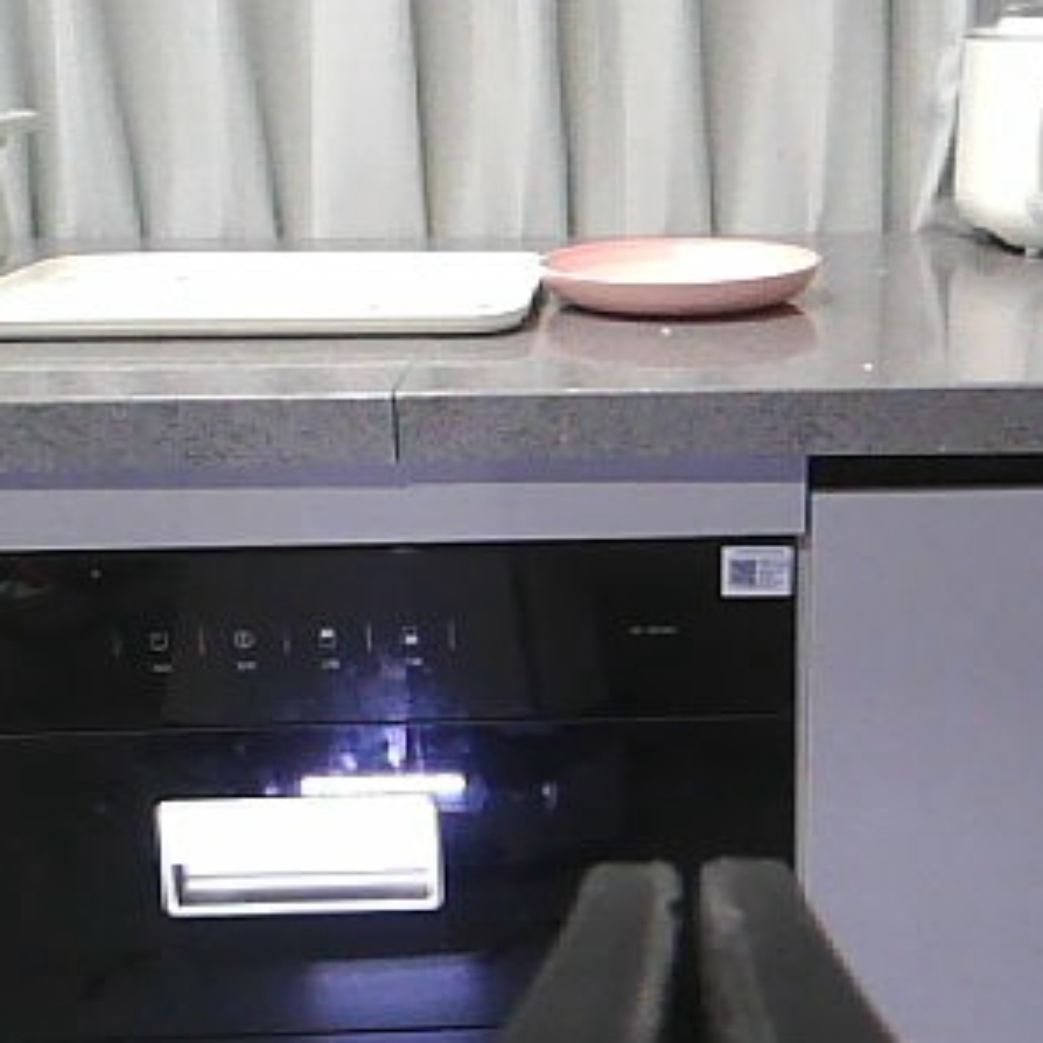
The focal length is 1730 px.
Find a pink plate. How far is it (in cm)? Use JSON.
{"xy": [782, 271], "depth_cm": 113.9}
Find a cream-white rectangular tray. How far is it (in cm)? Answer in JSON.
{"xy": [57, 295], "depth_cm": 117.5}
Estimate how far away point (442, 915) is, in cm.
105.7
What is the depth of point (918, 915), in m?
1.06
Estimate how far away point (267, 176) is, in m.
1.54
